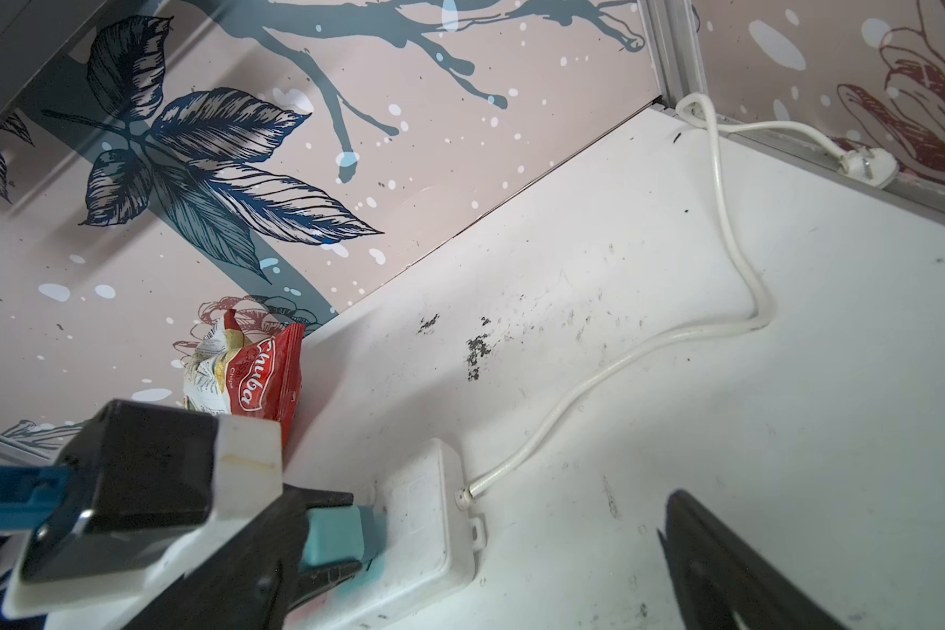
As seen in the photo, from the strip at pixel x=422, y=521 the gripper is off to the right.
To come in line with the gripper, the plug at pixel x=339, y=534 has to travel across the image to the right.
